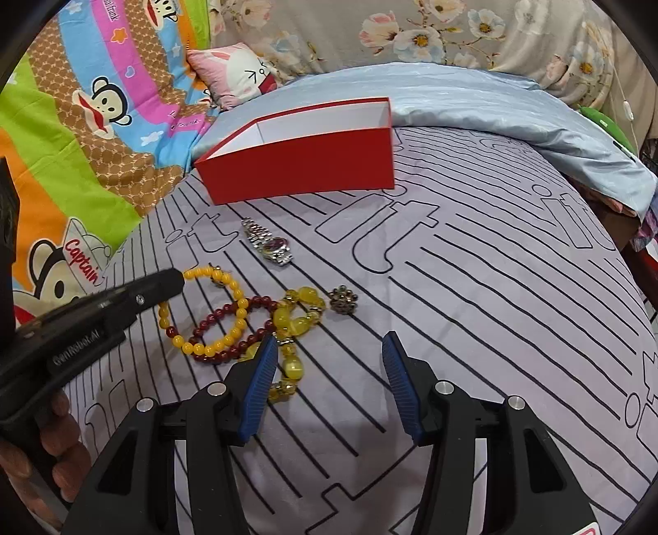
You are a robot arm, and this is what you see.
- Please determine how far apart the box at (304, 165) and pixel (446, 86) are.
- 61.0 centimetres
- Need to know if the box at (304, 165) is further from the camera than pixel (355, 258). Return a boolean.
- true
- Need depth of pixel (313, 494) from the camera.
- 9.1 centimetres
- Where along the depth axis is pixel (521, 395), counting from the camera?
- 9.8 centimetres
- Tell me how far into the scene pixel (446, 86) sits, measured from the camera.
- 50.8 centimetres
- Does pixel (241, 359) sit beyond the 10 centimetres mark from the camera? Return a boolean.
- true
